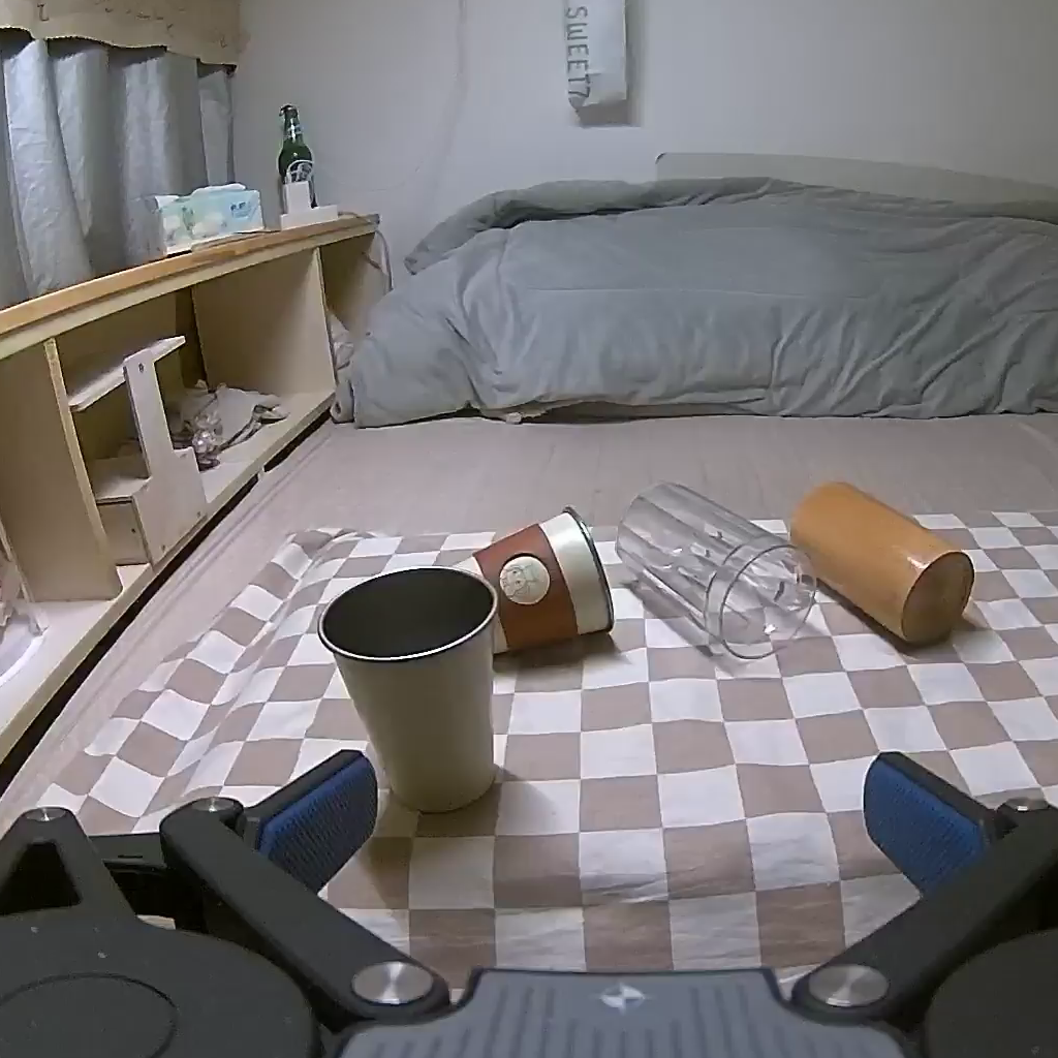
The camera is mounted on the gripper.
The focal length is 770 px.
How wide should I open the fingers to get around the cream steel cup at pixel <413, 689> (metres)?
0.067 metres
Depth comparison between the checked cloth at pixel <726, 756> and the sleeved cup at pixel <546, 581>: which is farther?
the sleeved cup
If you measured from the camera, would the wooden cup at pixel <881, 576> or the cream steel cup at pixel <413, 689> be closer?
the cream steel cup
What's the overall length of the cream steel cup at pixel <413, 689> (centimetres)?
12.1 centimetres
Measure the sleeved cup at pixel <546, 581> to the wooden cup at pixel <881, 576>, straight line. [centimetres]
21.2 centimetres
